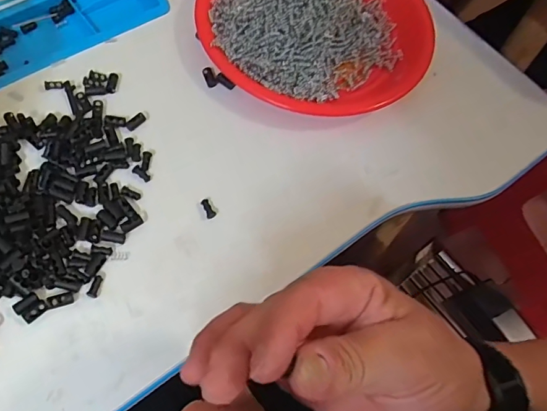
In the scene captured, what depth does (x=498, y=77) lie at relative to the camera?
499 millimetres

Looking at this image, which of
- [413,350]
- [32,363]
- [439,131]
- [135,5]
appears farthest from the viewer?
[439,131]

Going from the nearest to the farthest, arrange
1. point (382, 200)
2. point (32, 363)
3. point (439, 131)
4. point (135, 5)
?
1. point (32, 363)
2. point (382, 200)
3. point (135, 5)
4. point (439, 131)

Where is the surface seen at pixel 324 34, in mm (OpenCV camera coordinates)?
(44, -156, 416)

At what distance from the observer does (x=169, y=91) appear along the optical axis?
402 millimetres

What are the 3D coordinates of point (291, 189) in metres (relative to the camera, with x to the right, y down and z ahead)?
(0.013, -0.014, 0.384)

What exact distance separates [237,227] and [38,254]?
0.154 metres

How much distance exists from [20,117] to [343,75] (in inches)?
11.71

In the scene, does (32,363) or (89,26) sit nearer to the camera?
(32,363)

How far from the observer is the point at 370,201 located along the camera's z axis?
15.62 inches

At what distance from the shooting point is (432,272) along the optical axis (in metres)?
0.905

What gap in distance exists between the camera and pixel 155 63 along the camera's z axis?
414mm

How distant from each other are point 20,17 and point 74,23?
55 mm

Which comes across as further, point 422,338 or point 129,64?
point 129,64

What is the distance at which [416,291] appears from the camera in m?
0.871

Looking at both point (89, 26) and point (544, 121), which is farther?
point (544, 121)

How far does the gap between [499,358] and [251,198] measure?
0.200 metres

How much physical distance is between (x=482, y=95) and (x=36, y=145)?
1.569 ft

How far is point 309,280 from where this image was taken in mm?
186

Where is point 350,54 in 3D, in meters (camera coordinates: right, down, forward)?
(0.072, -0.147, 0.445)

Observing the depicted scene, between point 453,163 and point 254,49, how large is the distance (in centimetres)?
40.7

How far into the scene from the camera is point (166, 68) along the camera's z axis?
414 mm

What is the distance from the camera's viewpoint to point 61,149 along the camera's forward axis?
0.347 meters
